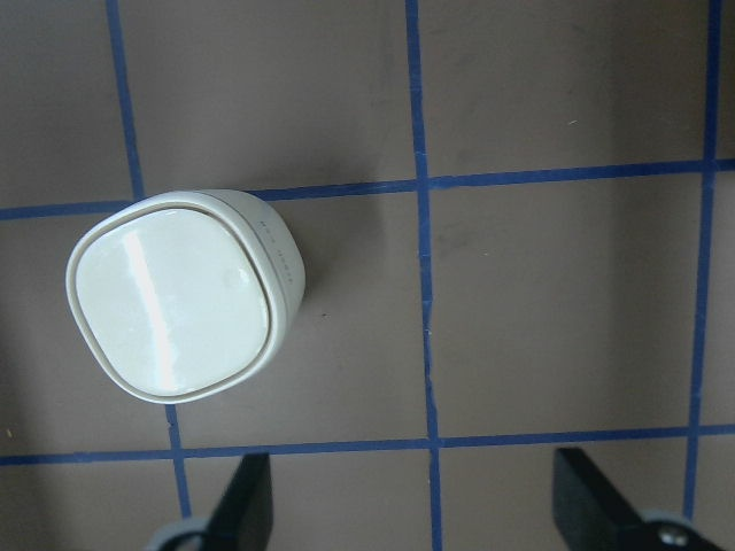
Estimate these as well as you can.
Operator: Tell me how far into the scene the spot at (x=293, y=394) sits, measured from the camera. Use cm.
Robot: about 48.4 cm
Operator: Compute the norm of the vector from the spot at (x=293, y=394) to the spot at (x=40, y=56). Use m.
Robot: about 0.355 m
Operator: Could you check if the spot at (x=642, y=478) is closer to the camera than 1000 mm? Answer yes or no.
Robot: yes
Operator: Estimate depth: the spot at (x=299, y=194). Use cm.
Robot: about 44.7 cm
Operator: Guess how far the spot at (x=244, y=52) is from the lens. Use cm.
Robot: about 42.7 cm
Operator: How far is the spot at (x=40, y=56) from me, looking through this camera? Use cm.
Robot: about 43.2 cm
